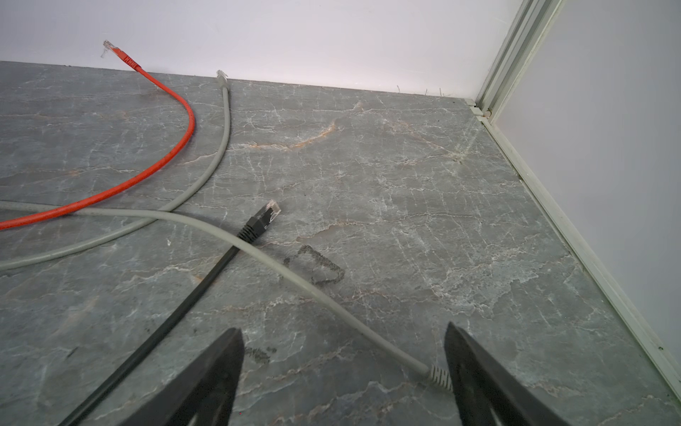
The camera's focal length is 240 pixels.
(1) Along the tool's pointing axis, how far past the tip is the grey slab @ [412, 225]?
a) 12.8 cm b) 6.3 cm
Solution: a
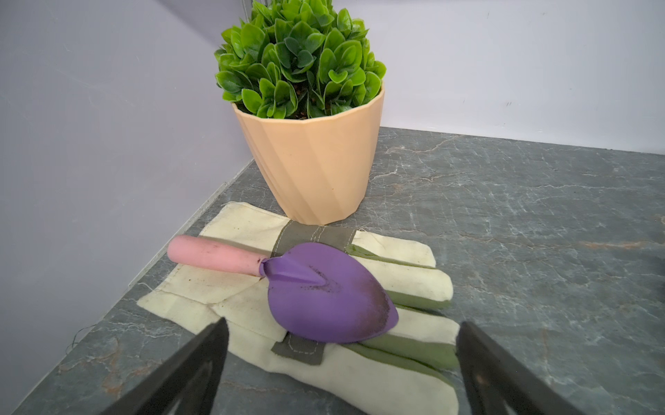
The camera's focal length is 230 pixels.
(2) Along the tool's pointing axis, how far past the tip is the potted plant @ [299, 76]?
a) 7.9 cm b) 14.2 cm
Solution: b
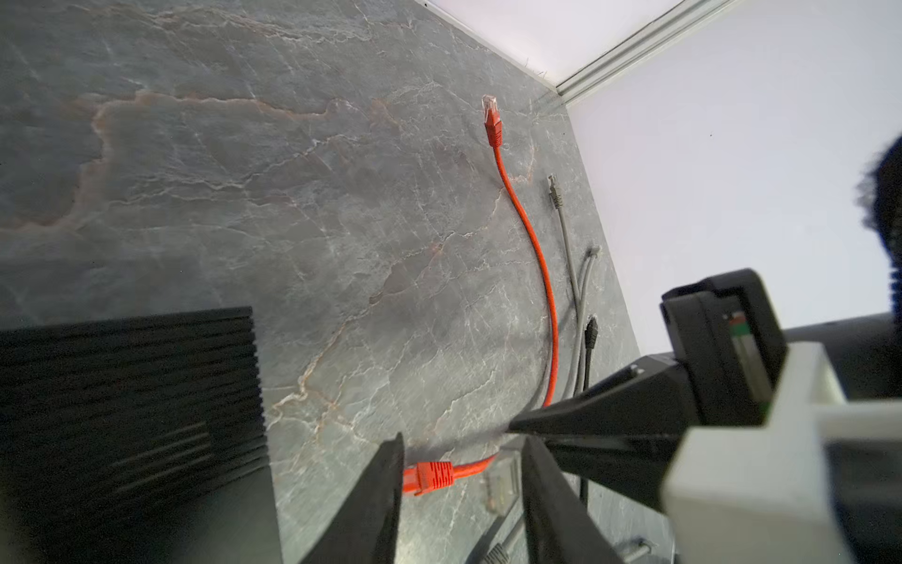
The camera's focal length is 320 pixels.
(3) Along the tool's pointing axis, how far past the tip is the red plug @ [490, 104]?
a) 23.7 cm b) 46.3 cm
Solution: a
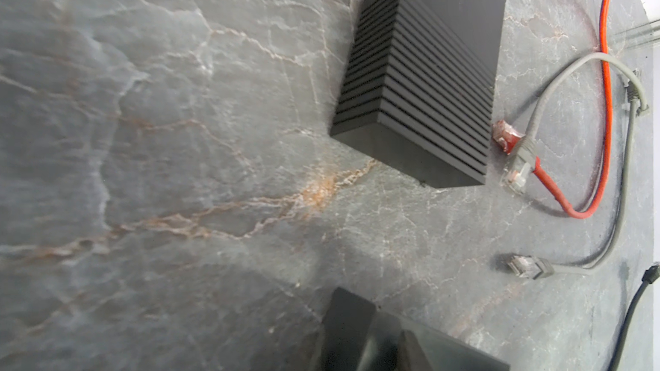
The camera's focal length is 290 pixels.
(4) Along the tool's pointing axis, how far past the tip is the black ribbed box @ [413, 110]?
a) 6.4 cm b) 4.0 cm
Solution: b
